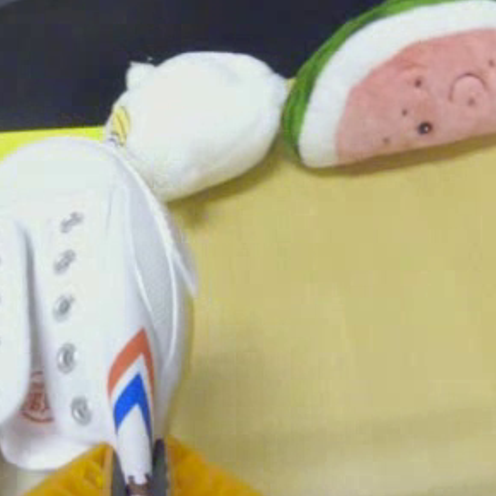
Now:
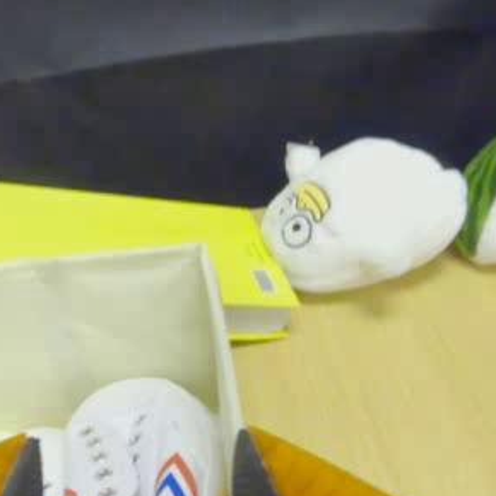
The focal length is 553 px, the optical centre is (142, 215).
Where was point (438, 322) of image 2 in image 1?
[249, 229]
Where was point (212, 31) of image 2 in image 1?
out of view
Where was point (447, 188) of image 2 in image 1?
[258, 98]
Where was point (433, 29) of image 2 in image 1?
out of view
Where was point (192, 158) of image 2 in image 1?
[82, 77]
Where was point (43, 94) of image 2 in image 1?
out of view
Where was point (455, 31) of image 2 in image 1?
out of view
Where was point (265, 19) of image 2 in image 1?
out of view
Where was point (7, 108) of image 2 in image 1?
out of view
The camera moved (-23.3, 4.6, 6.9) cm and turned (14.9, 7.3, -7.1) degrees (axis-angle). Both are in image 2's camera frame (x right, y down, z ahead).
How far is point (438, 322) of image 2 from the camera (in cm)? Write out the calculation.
Match in image 1: (249, 229)
Lens distortion: too large to triangulate
Estimated depth ≈ 42.2 cm
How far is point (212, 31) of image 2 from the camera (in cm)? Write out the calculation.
Match in image 1: out of view, so can't triangulate
Estimated depth ≈ 64.0 cm
